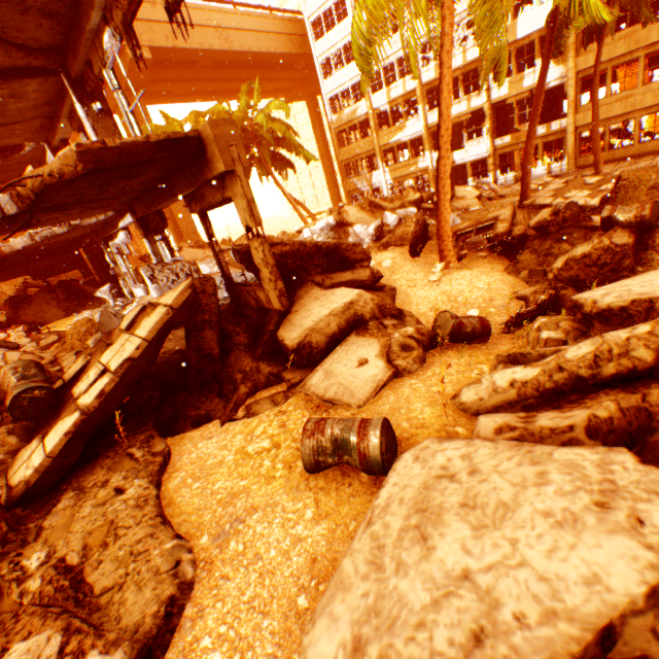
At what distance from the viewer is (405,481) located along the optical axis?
2.42 metres

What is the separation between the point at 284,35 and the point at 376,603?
42.7 meters

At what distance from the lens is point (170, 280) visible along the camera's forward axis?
751 cm

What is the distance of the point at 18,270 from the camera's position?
1423 centimetres

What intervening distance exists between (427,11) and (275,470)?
940cm

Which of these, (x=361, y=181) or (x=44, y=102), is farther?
(x=361, y=181)

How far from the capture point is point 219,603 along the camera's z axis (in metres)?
2.42

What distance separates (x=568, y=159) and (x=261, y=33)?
1121 inches

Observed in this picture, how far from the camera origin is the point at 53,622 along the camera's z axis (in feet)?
7.48

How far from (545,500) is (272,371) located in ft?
15.2

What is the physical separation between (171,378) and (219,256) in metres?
2.60

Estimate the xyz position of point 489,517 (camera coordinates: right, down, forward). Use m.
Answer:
(0.90, 1.06, 1.86)

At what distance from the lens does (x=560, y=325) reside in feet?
16.0

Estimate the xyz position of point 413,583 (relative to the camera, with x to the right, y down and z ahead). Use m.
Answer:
(0.43, 1.31, 1.70)

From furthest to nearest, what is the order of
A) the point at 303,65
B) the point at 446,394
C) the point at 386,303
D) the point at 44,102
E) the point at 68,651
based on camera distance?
the point at 303,65
the point at 44,102
the point at 386,303
the point at 446,394
the point at 68,651

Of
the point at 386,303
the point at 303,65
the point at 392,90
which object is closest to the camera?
the point at 386,303

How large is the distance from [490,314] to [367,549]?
6227 mm

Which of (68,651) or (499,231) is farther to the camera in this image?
(499,231)

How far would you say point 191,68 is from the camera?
29.9 metres

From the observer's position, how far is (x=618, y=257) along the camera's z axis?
6.13 m

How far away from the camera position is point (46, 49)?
21.5 feet

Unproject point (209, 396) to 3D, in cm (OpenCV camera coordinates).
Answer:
(-205, 115, 564)
